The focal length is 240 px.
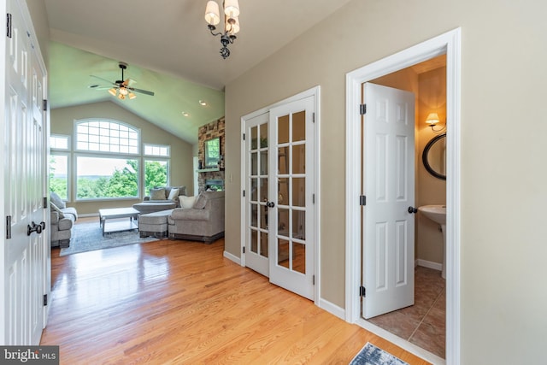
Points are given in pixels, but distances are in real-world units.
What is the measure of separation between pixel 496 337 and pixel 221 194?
14.3 feet

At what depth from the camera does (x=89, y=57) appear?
16.0 feet

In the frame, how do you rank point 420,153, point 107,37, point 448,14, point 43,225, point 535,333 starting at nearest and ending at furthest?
point 535,333 → point 448,14 → point 43,225 → point 107,37 → point 420,153

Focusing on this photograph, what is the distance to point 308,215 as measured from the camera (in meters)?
2.41

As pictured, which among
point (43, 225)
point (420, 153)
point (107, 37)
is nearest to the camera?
point (43, 225)

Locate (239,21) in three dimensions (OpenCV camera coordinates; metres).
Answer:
(-0.33, -1.56, 2.28)

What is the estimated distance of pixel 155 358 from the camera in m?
1.63

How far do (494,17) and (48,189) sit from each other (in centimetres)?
353

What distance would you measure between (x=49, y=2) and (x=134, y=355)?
9.79ft

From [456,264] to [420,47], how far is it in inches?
55.4

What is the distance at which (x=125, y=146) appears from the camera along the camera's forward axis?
343 inches

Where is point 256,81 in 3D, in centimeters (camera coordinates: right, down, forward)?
(-22, -133, 311)

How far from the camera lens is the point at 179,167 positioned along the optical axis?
9867 mm

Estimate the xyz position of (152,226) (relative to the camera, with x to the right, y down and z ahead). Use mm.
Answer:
(-2501, 902, 4879)

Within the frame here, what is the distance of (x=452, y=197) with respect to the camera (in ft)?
4.70

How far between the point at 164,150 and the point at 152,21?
801 centimetres

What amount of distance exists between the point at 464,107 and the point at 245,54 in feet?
7.72

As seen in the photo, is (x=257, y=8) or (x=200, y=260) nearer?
(x=257, y=8)

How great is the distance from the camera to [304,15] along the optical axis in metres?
2.19

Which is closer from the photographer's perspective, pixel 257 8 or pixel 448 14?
pixel 448 14

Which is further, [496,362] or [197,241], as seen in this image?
[197,241]

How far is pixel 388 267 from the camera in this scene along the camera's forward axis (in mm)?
2137

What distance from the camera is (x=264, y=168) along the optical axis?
3.03 metres
